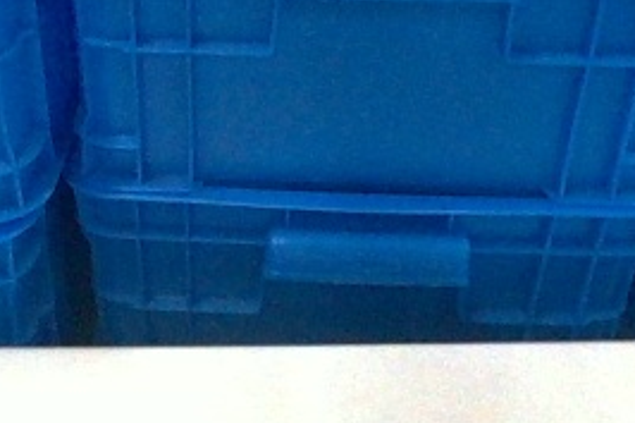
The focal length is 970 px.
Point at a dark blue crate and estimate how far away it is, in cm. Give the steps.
Location: (223, 266)
Edges: (94, 262), (630, 280)
Size in the image = sqrt((630 - 94)^2 + (280 - 262)^2) = 536 px
True size: about 29.2 cm
Depth = focal length * true size / size in the image = 970 * 29.2 / 536 = 52.8 cm
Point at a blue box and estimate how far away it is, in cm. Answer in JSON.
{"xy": [387, 29], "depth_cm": 44.7}
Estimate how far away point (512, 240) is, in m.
0.504
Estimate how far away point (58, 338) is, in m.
0.554
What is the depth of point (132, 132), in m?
0.485
